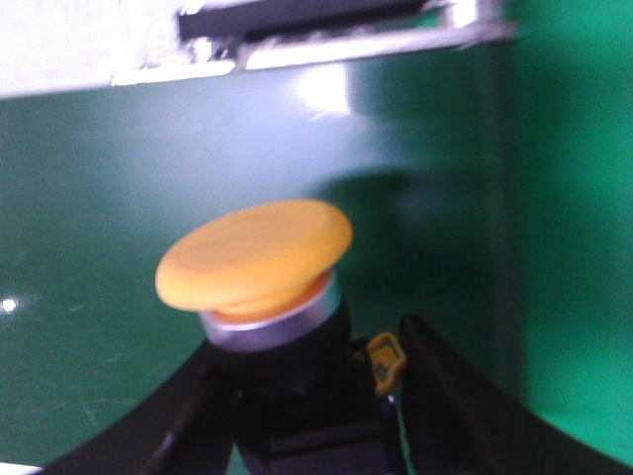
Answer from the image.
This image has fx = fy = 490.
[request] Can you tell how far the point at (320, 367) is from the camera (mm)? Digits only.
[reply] 92
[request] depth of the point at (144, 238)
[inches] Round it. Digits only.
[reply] 7
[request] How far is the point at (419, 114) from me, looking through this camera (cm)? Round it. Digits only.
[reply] 15
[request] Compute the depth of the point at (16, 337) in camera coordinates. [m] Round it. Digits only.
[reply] 0.19
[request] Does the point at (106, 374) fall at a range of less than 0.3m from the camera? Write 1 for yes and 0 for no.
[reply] 1
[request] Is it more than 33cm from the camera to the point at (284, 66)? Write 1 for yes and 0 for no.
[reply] 0
